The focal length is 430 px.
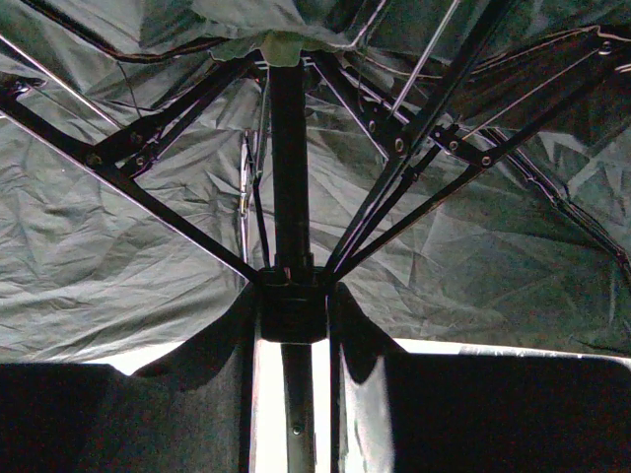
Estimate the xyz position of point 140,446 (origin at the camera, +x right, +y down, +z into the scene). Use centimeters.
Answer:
(-1.3, 1.5, 3.1)

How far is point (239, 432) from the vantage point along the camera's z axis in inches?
2.04

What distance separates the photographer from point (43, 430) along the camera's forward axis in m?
0.03

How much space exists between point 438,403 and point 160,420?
0.067 ft

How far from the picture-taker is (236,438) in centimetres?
5.4

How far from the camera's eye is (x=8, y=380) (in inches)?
1.28

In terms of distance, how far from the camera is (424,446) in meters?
0.03

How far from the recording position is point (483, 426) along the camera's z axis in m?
0.03

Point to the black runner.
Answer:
(293, 309)

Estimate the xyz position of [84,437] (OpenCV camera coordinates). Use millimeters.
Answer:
(-16, 14, 30)

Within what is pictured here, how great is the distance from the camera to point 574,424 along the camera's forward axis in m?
0.03

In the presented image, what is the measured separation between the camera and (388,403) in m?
0.03
